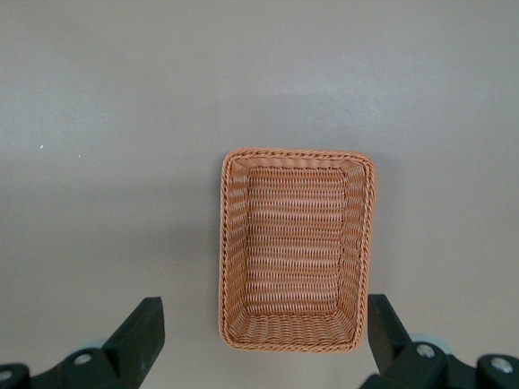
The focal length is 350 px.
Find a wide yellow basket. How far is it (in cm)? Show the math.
Location: (298, 207)
Edge pixels: (292, 351), (299, 150)
Apparent size = √((299 - 292)² + (351 - 150)²) = 201 px
Physical size ≈ 33.8 cm
Depth = focal length × physical size / apparent size = 350 × 33.8 / 201 = 58.9 cm
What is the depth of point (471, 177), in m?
0.61
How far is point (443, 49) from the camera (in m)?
0.58
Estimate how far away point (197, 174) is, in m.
0.61
